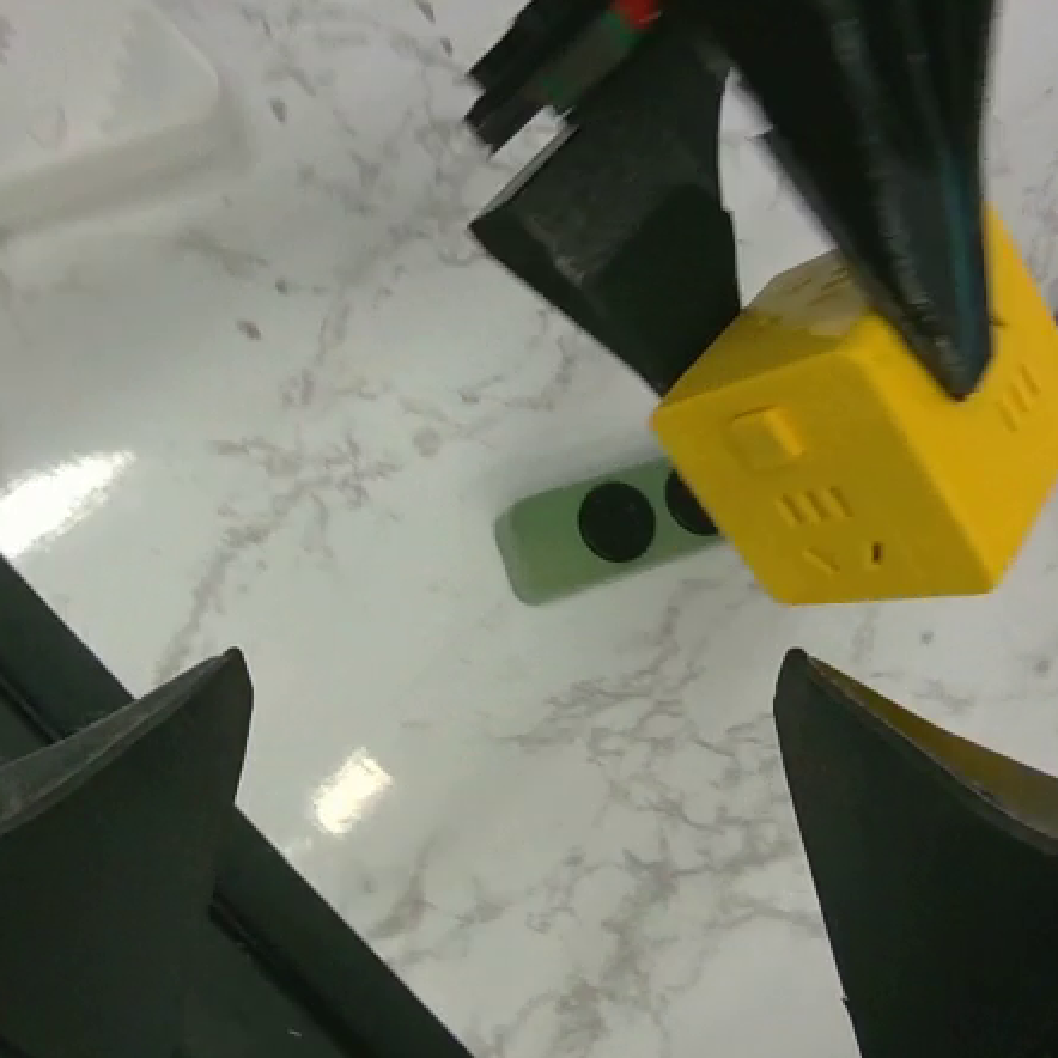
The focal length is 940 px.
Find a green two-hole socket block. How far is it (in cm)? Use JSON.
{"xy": [597, 530], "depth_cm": 42.1}
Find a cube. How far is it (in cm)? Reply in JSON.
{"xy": [877, 439], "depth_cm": 17.2}
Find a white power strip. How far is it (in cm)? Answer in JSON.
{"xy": [58, 128], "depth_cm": 36.2}
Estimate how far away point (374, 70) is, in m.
0.443
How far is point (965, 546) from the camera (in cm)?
17.6
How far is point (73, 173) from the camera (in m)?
0.371
